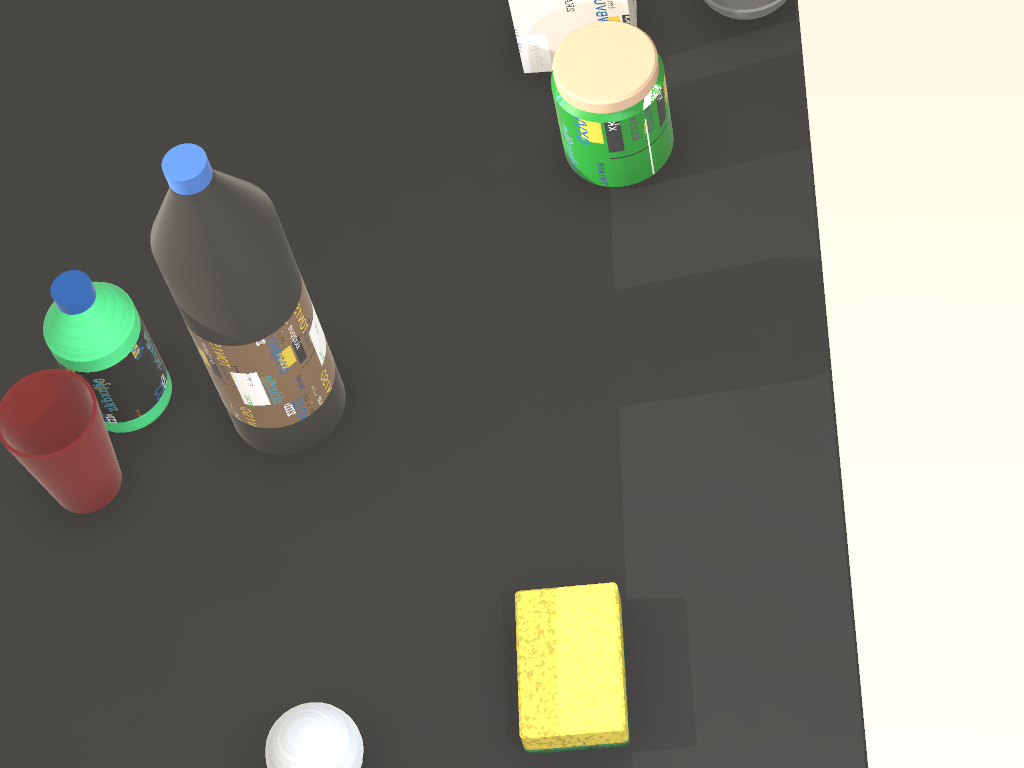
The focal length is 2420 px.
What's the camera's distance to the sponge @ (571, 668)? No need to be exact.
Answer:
approx. 165 centimetres
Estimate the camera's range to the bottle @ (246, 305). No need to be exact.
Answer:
approx. 164 centimetres
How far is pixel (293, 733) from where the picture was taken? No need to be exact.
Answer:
approx. 162 centimetres
